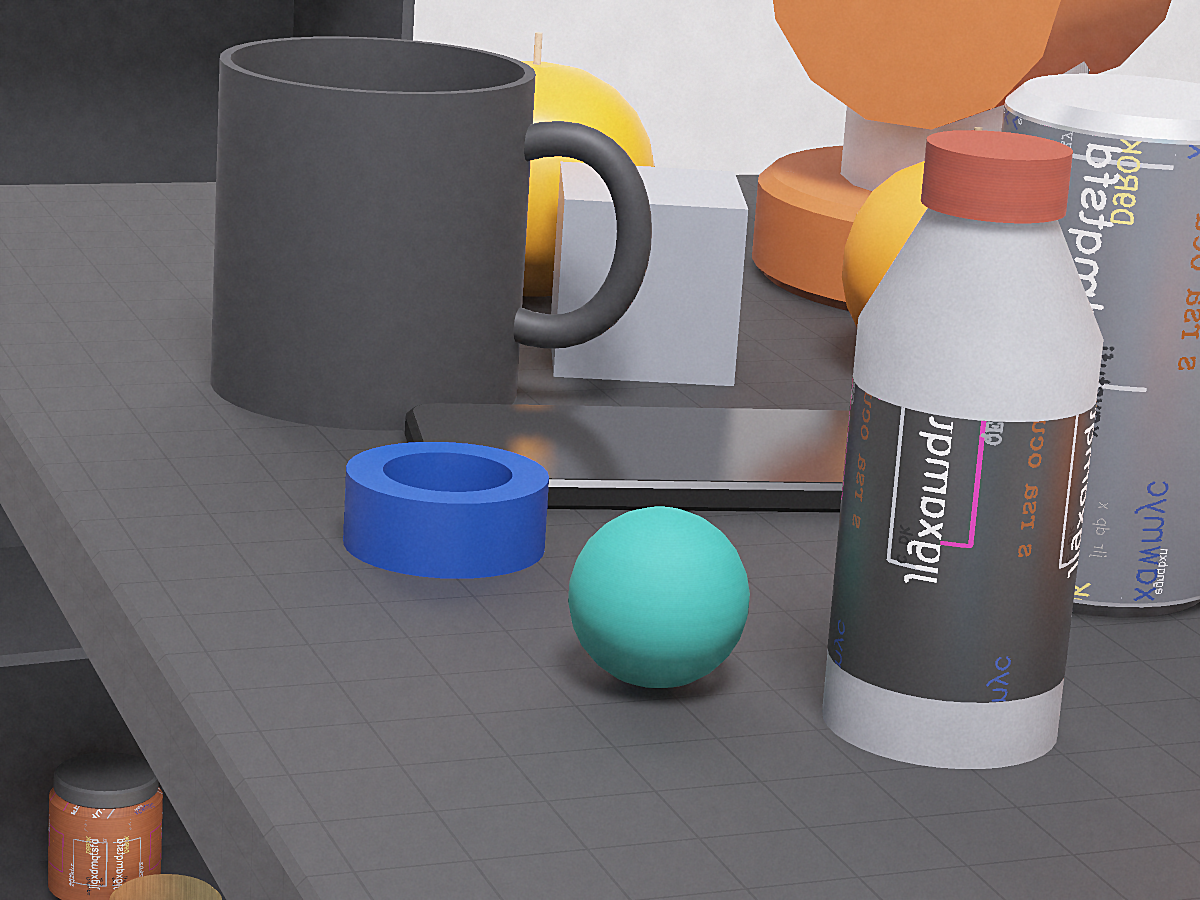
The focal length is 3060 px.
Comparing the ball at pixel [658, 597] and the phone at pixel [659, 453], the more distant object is the phone.
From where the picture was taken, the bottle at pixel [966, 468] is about 62.2 centimeters away.
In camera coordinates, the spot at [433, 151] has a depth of 82.8 centimeters.
